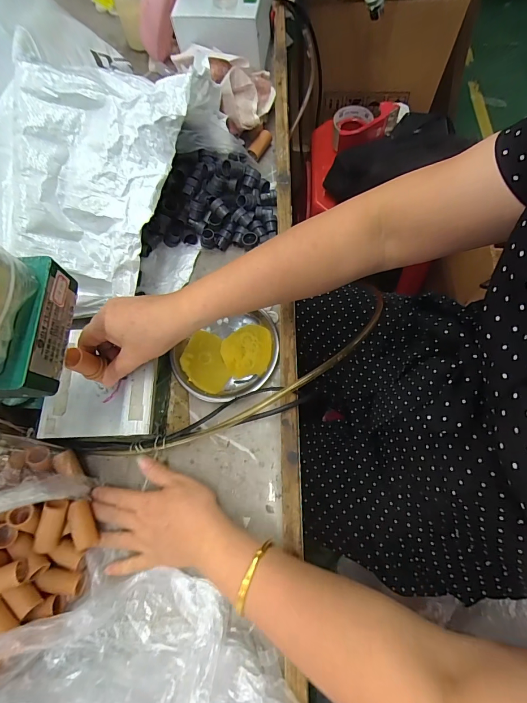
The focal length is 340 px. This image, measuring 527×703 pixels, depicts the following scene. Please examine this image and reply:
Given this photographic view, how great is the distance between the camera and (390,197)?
0.296m

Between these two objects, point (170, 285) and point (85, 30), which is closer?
point (170, 285)

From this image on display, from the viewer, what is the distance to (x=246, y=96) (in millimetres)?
480

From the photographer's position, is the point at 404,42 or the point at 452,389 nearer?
the point at 452,389

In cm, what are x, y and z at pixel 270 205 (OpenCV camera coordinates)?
(1.2, -21.1, 47.9)

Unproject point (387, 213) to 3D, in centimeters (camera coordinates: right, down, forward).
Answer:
(11.3, -12.5, 29.6)

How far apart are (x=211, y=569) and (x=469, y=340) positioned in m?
0.307

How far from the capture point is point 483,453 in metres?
0.283

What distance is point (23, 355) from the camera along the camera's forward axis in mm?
225

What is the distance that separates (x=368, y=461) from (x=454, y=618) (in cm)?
28.5

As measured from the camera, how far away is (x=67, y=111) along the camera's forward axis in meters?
0.372

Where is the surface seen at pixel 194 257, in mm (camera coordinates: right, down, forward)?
(-94, -132, 471)

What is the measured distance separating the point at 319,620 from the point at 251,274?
285mm

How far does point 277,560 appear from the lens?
11.84 inches

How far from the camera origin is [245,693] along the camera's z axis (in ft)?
0.959

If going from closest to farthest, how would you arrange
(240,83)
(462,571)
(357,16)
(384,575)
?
(462,571), (384,575), (240,83), (357,16)

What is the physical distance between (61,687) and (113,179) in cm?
48.9

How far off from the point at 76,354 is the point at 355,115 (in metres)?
0.726

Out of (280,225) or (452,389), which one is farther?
(280,225)

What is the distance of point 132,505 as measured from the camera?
0.375 meters

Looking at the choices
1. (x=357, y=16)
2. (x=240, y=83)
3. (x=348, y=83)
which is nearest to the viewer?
(x=240, y=83)

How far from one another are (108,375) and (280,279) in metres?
0.203

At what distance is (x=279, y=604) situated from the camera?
0.275 metres
